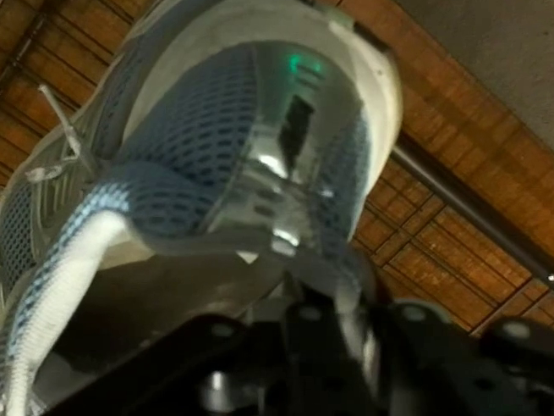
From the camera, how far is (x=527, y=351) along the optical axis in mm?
119

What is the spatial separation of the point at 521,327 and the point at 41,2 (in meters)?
0.60

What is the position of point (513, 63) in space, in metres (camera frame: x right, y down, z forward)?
(0.536, -0.331, 1.499)

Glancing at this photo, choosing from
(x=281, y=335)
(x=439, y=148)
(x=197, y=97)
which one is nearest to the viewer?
(x=281, y=335)

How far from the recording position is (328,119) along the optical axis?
0.509ft

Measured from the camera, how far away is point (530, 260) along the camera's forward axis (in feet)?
1.42

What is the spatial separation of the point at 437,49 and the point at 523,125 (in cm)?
13.8

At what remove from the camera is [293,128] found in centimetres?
14.7

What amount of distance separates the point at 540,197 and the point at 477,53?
79.2 centimetres

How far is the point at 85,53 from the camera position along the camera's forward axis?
0.63 meters

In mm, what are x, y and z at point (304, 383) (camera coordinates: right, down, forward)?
(4, 27, 98)

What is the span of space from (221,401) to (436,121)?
0.65 meters

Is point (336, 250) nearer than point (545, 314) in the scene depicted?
Yes

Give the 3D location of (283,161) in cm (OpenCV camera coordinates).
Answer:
(0.1, -1.1, 14.2)

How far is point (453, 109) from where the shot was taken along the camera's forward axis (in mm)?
722

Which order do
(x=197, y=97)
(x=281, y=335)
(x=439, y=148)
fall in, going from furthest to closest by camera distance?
(x=439, y=148) > (x=197, y=97) > (x=281, y=335)

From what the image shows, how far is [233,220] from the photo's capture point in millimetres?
132

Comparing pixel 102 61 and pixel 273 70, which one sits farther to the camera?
pixel 102 61

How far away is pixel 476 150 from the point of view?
29.32 inches

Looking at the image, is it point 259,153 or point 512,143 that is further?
point 512,143

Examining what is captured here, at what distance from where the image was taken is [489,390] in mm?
99

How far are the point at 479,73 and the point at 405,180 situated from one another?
862 mm

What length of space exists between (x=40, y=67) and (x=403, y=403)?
0.61 metres
